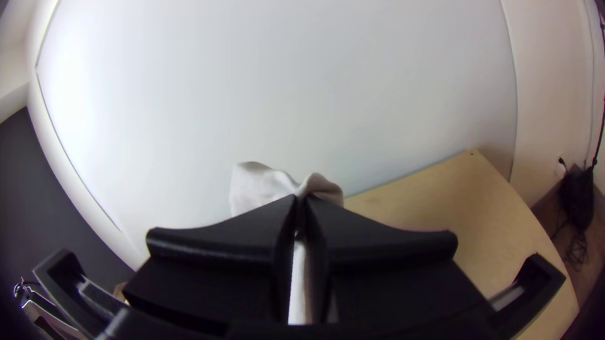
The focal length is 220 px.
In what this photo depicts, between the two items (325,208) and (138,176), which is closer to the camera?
(325,208)

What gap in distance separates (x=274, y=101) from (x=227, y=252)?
45.0 cm

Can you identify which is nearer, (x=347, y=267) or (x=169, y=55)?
(x=347, y=267)

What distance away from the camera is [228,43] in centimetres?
41.2

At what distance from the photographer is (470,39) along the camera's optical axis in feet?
1.185

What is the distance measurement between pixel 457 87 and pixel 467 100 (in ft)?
0.183

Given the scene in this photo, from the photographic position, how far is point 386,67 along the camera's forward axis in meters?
0.421

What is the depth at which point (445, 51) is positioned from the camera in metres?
0.387

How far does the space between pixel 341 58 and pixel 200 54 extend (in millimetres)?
312

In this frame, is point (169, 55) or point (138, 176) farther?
point (138, 176)

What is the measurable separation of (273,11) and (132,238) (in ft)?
3.941

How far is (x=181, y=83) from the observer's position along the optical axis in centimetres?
45.2

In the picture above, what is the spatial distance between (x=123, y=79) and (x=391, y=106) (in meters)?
0.715

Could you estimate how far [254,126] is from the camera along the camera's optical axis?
0.498 metres

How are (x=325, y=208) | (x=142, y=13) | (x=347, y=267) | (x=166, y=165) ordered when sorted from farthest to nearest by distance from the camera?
(x=166, y=165) > (x=142, y=13) > (x=325, y=208) > (x=347, y=267)

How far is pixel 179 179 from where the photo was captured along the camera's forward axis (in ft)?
1.903

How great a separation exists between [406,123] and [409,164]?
0.117 m

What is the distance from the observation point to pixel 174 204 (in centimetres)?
63.3

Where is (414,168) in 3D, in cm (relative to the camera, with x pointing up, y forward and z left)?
(-6.7, 52.5, -30.6)

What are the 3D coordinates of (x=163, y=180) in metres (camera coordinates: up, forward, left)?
(-0.118, 0.588, 0.443)

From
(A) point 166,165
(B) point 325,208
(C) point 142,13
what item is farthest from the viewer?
(A) point 166,165

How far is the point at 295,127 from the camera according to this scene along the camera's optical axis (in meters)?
0.496

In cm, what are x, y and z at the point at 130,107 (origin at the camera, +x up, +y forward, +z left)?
(10.6, 47.7, 49.7)
